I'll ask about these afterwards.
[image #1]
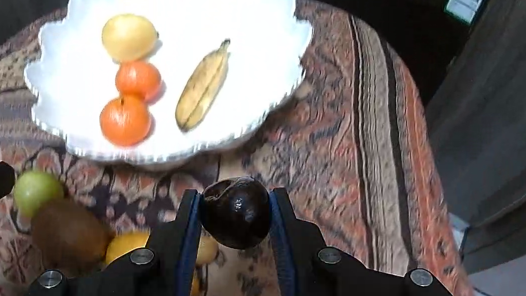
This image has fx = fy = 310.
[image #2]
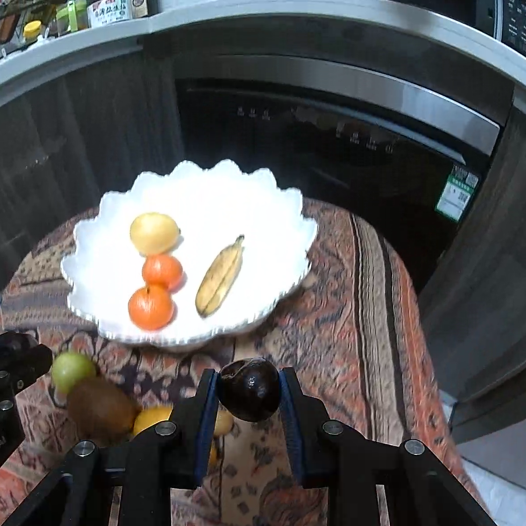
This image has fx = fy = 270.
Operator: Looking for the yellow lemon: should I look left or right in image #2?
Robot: Left
